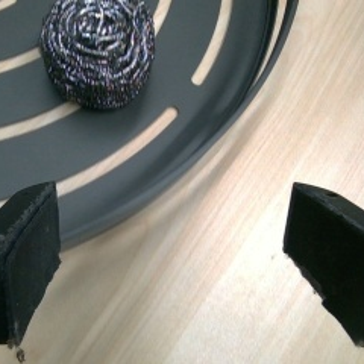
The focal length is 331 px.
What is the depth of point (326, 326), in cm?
17.4
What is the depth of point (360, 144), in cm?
20.6
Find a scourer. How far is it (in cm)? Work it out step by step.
Pixel: (97, 50)
Opposite edges: (43, 55), (154, 55)
Size in the image = 154 - 43 = 111 px
Actual size: about 5.4 cm
Depth = focal length * actual size / size in the image = 331 * 5.4 / 111 = 16.1 cm
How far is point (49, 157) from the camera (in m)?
0.177
